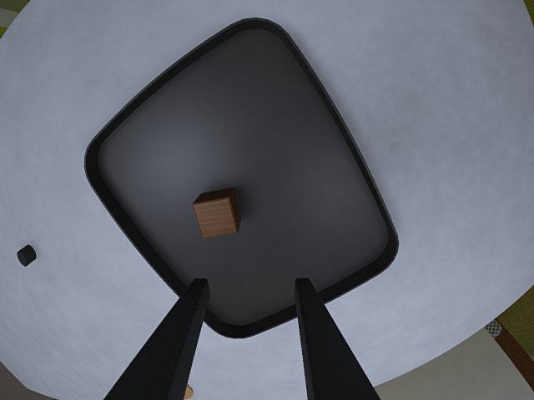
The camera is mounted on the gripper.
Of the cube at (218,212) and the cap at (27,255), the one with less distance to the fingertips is the cube.
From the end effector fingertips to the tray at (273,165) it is 0.100 m.
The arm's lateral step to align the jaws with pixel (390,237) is 0.120 m to the right.
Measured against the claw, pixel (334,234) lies right.
